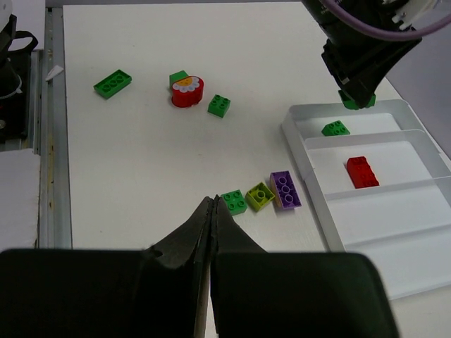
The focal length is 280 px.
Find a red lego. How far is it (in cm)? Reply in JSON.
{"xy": [188, 88], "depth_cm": 49.9}
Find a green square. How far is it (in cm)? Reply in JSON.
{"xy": [258, 196], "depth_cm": 43.9}
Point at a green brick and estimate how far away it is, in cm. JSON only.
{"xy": [118, 80], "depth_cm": 51.0}
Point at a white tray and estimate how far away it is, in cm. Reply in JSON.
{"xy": [395, 222], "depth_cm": 45.6}
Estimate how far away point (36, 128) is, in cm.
44.7
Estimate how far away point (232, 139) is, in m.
0.495
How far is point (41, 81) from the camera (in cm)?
50.4
